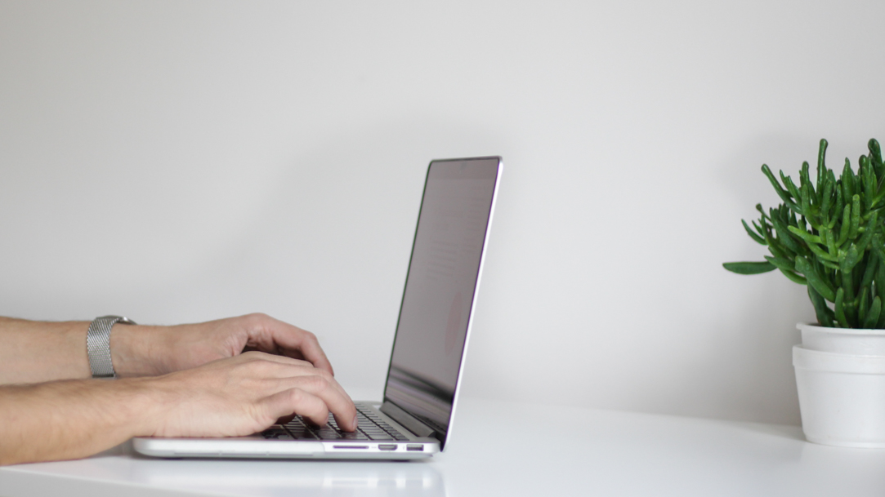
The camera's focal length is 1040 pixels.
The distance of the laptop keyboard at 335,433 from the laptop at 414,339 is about 13.2 centimeters.
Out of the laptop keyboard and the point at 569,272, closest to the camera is the laptop keyboard.
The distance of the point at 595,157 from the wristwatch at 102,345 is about 46.7 centimeters.
